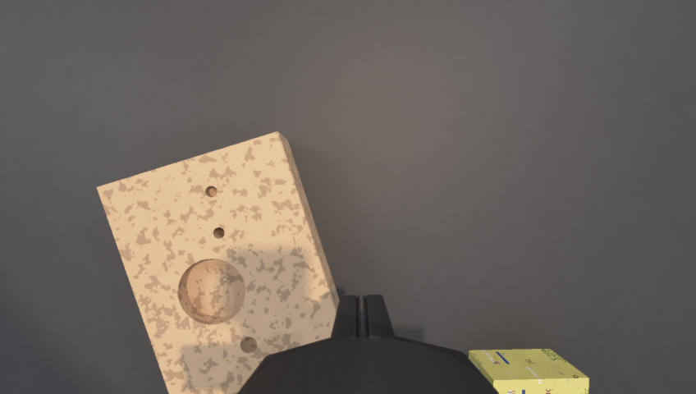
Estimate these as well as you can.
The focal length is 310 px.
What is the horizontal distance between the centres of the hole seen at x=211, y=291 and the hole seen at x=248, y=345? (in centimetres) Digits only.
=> 3.0
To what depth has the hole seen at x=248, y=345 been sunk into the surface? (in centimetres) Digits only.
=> 0.4
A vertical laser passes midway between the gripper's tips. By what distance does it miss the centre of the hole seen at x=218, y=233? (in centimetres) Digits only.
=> 6.9
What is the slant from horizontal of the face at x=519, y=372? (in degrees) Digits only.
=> 90
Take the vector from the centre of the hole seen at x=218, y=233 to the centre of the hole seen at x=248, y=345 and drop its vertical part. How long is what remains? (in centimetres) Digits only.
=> 5.4
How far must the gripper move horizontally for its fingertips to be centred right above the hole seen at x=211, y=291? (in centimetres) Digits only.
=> 6.7
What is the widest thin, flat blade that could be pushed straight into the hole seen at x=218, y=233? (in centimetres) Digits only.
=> 0.5
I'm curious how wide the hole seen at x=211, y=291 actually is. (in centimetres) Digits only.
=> 3.1
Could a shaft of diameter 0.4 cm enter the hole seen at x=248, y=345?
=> Yes.
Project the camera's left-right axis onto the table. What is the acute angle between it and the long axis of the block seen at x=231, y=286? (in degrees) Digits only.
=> 72
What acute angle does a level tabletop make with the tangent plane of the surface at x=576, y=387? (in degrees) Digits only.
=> 0
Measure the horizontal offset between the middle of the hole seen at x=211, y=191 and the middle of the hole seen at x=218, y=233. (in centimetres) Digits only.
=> 1.9
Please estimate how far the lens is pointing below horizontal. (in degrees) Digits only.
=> 87
